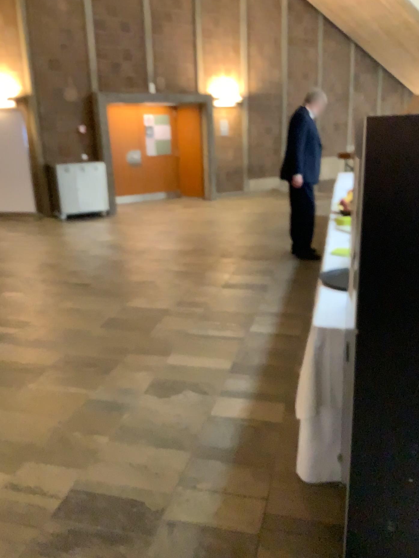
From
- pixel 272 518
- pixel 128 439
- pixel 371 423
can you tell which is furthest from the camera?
pixel 128 439

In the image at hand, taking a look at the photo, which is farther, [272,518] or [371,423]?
[272,518]

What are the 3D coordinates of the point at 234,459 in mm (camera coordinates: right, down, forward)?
(116, 859, 2312)

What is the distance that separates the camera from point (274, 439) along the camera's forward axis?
2.44 meters

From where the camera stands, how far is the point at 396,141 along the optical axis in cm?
112

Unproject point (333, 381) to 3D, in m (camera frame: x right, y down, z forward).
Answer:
(0.52, 0.43, 2.06)

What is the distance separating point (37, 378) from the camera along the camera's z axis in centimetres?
314

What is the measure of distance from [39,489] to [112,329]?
1805mm

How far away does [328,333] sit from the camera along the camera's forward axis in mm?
1984

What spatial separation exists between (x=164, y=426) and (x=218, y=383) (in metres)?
0.53

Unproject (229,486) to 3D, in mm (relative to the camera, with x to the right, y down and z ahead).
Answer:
(88, 911, 2134)

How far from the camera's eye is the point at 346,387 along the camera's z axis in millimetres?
1543

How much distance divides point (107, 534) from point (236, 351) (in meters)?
1.70

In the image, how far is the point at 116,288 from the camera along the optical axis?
485 centimetres

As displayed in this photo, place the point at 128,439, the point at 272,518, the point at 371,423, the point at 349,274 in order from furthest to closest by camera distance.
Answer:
the point at 128,439
the point at 272,518
the point at 349,274
the point at 371,423

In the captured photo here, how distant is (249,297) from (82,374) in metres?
1.82

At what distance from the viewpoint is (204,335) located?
3.71 m

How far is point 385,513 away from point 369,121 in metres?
1.10

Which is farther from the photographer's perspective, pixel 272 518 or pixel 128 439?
pixel 128 439

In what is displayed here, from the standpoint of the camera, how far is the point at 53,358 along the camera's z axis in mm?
3416

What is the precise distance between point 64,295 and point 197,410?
7.96 feet

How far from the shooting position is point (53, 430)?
102 inches
